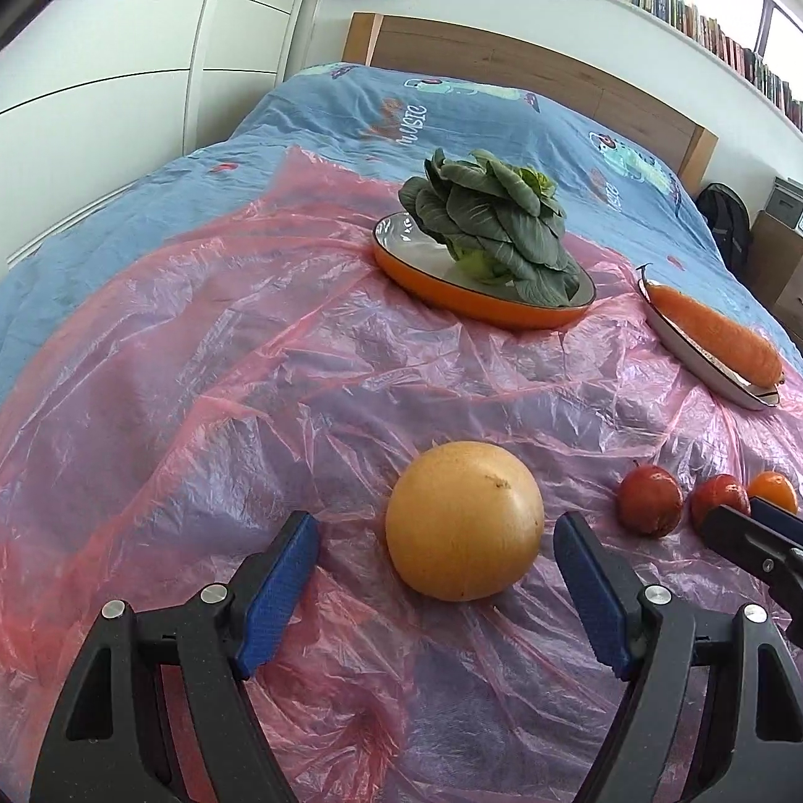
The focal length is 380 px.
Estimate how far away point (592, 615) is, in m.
0.08
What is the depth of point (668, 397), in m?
0.20
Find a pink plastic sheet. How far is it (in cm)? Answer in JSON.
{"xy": [250, 375], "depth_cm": 13.4}
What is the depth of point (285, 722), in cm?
6.4
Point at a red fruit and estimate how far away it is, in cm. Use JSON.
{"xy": [648, 497], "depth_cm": 13.7}
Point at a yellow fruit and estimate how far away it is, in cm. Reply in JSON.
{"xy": [466, 508], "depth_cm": 10.0}
